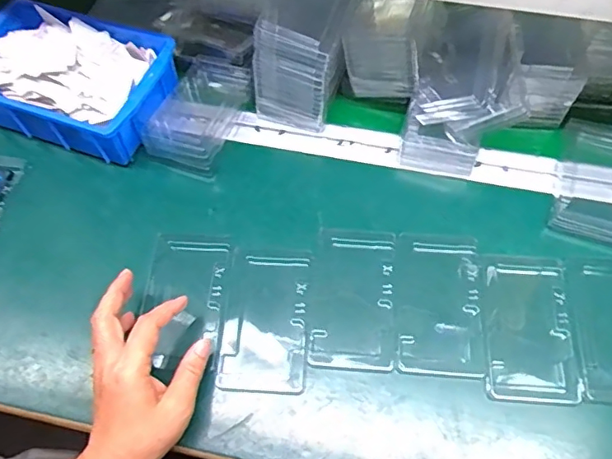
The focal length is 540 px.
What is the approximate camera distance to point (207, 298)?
19.09 inches

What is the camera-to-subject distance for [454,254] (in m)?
0.49

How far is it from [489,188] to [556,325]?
147 millimetres

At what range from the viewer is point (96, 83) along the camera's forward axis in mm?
555

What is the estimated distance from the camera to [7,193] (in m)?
0.54

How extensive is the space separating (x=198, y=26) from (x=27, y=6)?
0.18 metres

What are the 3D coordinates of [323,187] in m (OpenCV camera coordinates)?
(0.018, -0.043, 0.543)

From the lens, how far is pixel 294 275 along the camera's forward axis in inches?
19.25

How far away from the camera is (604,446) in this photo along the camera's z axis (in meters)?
0.43

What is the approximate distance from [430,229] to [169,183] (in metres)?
0.26

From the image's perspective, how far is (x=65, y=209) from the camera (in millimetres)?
535

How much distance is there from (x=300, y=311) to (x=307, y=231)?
0.261 ft

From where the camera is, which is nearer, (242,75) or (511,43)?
(511,43)

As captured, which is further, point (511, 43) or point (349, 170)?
point (349, 170)

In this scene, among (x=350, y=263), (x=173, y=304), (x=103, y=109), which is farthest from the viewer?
(x=103, y=109)

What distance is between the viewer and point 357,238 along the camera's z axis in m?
0.51

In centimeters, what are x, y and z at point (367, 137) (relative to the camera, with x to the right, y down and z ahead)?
(6.6, -9.8, 57.1)

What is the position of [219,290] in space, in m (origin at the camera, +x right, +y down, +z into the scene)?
(-0.078, 0.055, 0.484)

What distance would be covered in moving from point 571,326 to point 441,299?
0.368 feet

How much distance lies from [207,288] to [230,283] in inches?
0.83

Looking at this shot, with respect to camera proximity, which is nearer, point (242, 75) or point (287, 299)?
point (287, 299)

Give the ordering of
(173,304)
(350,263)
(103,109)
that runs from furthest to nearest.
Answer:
1. (103,109)
2. (350,263)
3. (173,304)

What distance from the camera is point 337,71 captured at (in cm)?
53.3
